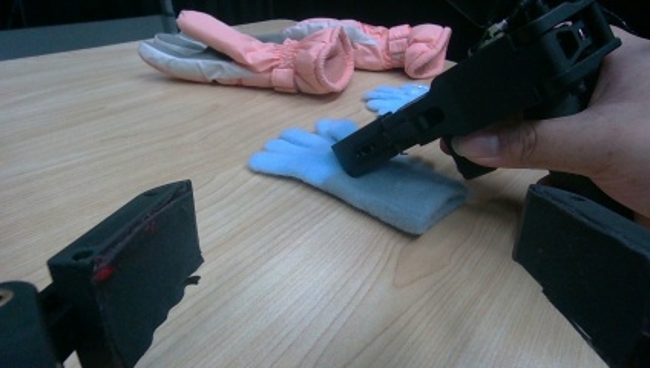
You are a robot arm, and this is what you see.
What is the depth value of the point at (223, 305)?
5.5 inches
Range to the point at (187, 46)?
12.9 inches
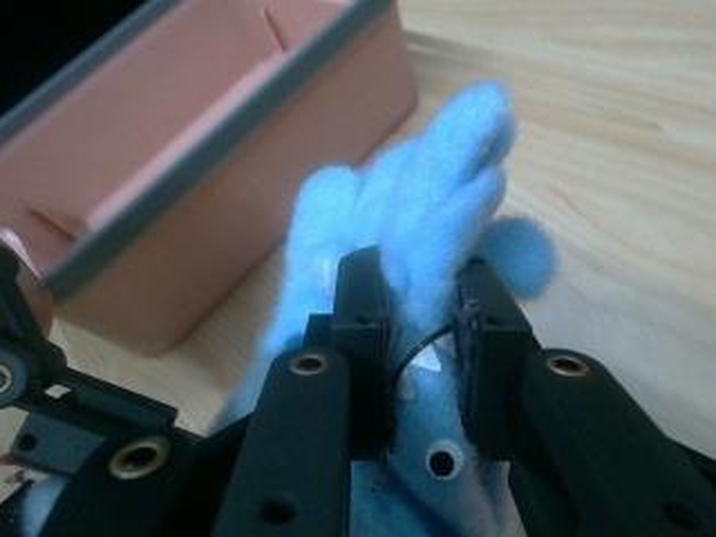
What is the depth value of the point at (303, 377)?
2.6 inches
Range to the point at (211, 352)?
10.5 inches
